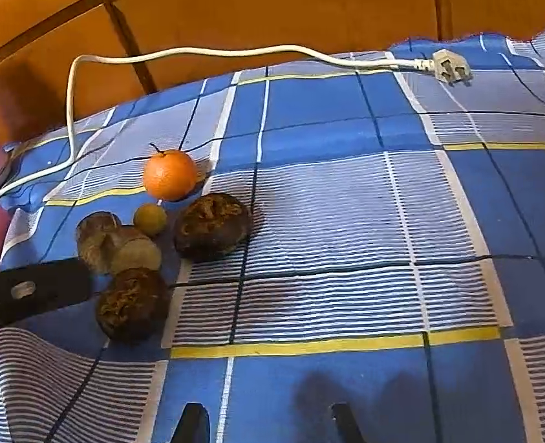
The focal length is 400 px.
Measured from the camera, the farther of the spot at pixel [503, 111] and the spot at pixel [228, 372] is the spot at pixel [503, 111].
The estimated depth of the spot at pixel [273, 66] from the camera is 0.424 meters.
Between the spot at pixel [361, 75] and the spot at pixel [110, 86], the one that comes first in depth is the spot at pixel [361, 75].
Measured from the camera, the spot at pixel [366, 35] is 0.439 meters away.
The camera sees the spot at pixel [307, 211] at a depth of 0.249 meters.
